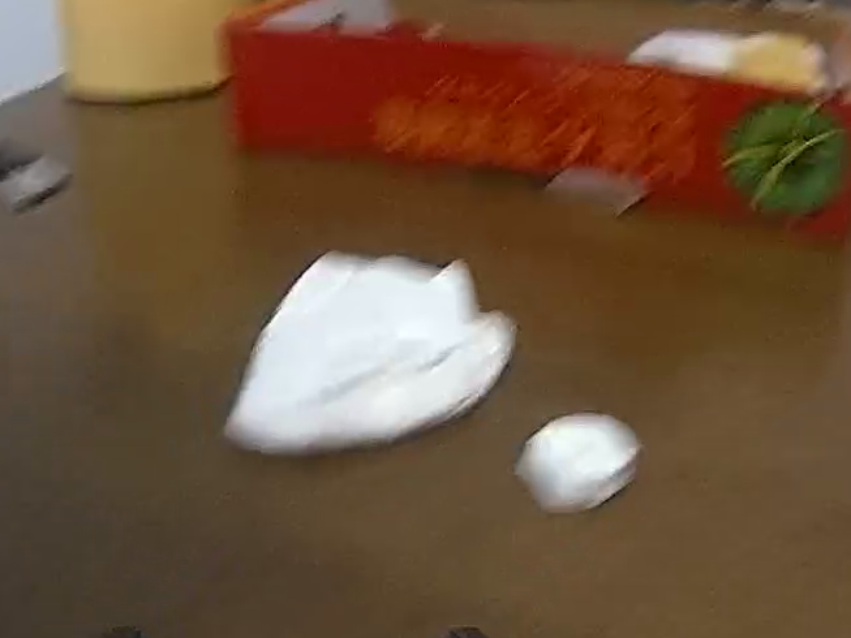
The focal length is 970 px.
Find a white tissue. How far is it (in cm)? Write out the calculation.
Location: (378, 349)
Edge pixels: (255, 350), (503, 368)
Apparent size = √((503 - 255)² + (368 - 350)²) = 249 px
True size ≈ 7.8 cm
Distance from the camera = focal length · true size / apparent size = 970 · 7.8 / 249 = 30.4 cm
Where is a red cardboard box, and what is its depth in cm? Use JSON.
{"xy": [435, 67], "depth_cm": 42.8}
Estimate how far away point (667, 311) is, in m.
0.339
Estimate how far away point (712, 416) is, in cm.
28.5
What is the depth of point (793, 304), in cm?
34.2
